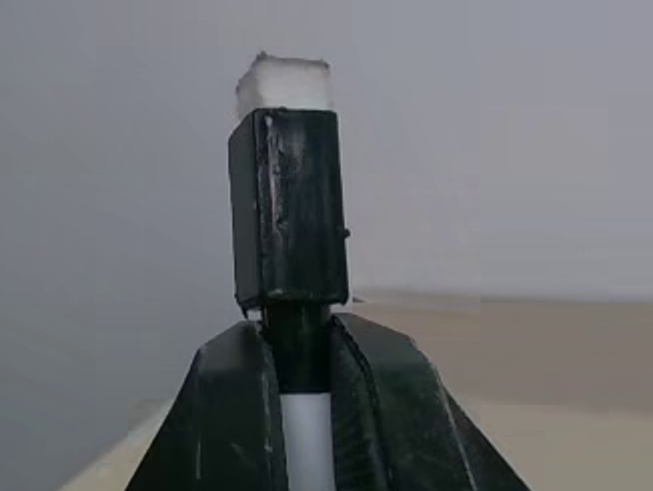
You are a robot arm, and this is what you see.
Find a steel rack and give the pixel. This image doesn't seem to have a steel rack in it.
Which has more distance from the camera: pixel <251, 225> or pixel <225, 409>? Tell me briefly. I'd go with pixel <251, 225>.
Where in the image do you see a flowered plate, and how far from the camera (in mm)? I can't answer that: there isn't a flowered plate in the photo.
